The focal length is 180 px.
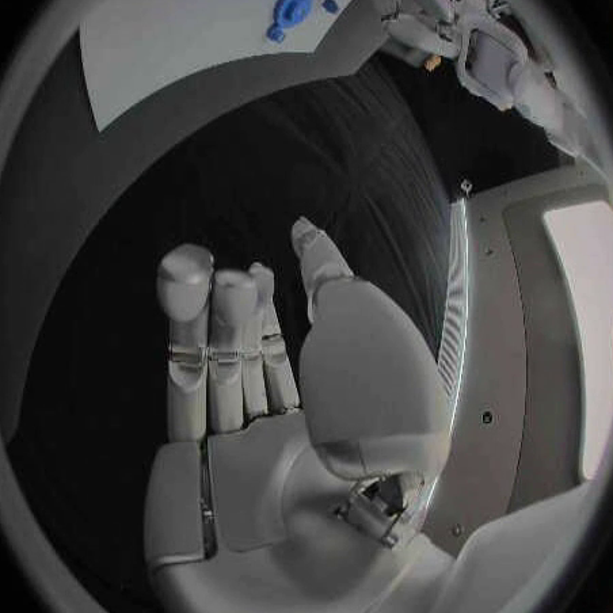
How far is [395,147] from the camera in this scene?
4.042 ft

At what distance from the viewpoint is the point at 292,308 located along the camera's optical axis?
67.5cm

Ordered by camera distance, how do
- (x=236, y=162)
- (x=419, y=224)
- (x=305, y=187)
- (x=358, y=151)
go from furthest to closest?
(x=419, y=224) → (x=358, y=151) → (x=305, y=187) → (x=236, y=162)

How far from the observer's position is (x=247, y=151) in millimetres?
577

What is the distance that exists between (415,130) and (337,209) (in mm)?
1933

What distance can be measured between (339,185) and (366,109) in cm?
79.5

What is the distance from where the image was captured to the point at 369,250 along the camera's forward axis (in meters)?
0.955

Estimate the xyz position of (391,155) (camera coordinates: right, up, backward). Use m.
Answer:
(0.677, 0.955, -1.175)

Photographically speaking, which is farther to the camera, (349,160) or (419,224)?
(419,224)

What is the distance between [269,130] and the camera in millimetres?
629

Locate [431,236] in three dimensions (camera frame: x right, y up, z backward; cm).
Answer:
(125.1, 55.4, -153.0)

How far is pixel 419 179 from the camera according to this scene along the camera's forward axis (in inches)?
57.58

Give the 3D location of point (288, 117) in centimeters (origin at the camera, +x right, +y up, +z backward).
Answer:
(-7.9, 71.1, -68.1)

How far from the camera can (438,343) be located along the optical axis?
155.5 centimetres

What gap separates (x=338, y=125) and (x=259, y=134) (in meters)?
0.541

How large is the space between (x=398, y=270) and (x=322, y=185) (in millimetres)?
676

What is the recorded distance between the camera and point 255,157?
23.58 inches

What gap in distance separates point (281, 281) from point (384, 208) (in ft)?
2.764

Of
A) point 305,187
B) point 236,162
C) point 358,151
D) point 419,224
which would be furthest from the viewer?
point 419,224

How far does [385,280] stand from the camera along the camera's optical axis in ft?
3.380

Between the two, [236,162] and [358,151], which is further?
[358,151]

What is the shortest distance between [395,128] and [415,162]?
1.210ft

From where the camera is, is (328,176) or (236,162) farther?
(328,176)
